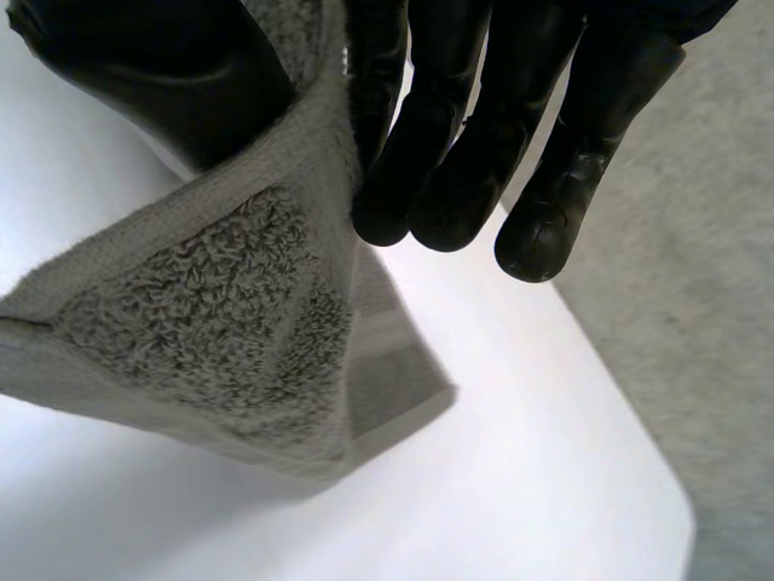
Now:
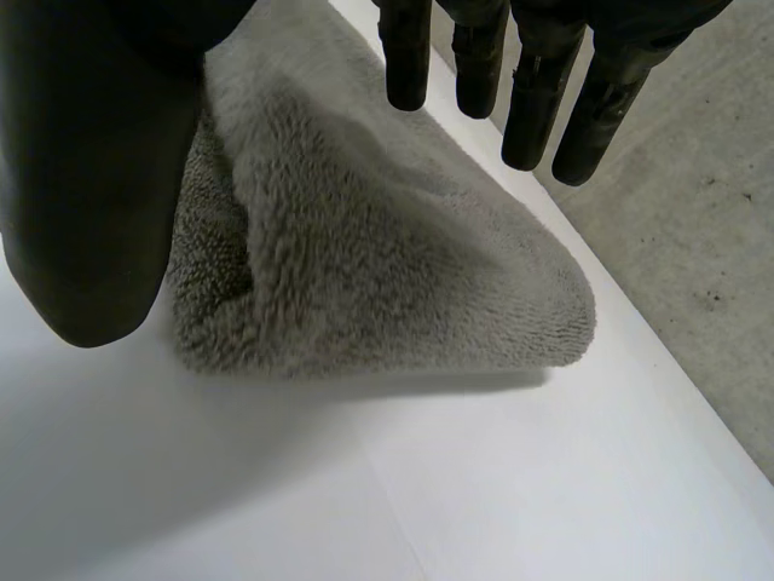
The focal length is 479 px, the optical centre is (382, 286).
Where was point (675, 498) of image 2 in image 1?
[467, 353]
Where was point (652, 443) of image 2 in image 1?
[463, 317]
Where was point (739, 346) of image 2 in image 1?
[580, 244]
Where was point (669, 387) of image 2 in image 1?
[512, 278]
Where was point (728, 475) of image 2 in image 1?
[544, 342]
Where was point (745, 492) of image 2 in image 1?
[557, 354]
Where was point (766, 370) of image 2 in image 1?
[597, 263]
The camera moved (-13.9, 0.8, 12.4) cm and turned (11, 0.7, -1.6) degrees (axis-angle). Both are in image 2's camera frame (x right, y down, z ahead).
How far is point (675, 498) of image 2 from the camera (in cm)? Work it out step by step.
Match in image 1: (467, 353)
Lens distortion: small
Without the rotation = (467, 353) rotated by (-11, -0.7, 1.6) degrees = (462, 453)
Shift in x = 462 − 675 = -213 px
Pixels from centre = 462 − 382 = 80 px
Depth = (focal length × move right − pixels from centre × move ahead) ÷ shift = (479 × (-13.9) − 80 × 12.4) ÷ (-213) = (-6658.1 − 992) ÷ (-213) = -7650.1 ÷ (-213) = 35.9 cm
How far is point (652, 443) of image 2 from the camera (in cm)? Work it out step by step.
Match in image 1: (463, 317)
Lens distortion: small
Without the rotation = (463, 317) rotated by (-11, -0.7, 1.6) degrees = (457, 414)
Shift in x = 457 − 652 = -195 px
Pixels from centre = 457 − 382 = 75 px
Depth = (focal length × move right − pixels from centre × move ahead) ÷ shift = (479 × (-13.9) − 75 × 12.4) ÷ (-195) = (-6658.1 − 930) ÷ (-195) = -7588.1 ÷ (-195) = 38.9 cm
